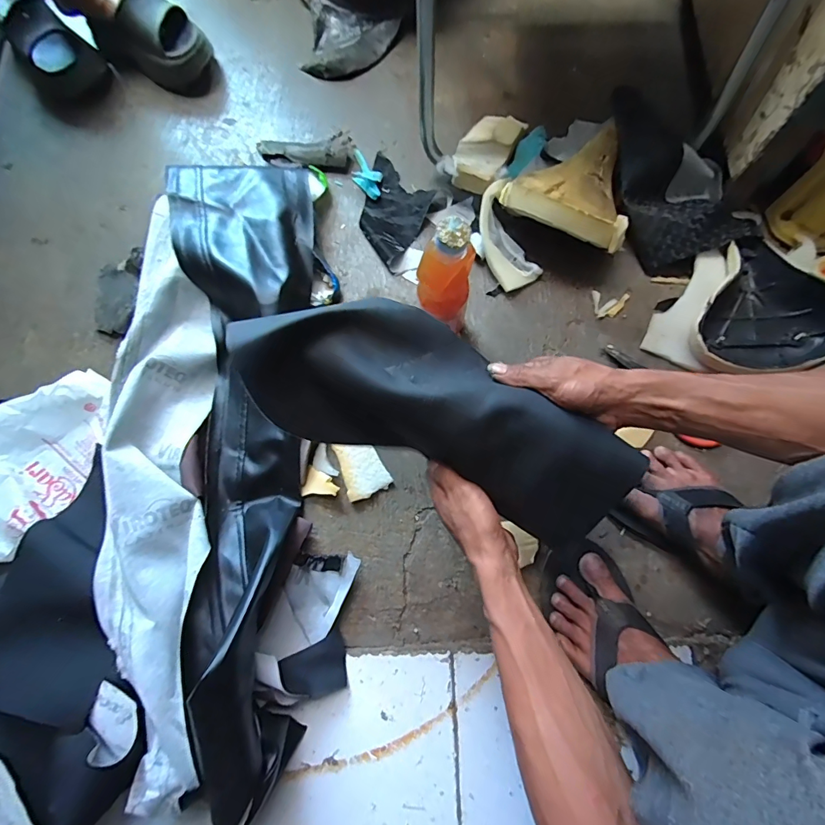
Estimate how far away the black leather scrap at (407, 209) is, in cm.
67.2
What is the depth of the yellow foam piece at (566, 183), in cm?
59.2
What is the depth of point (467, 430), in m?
0.385
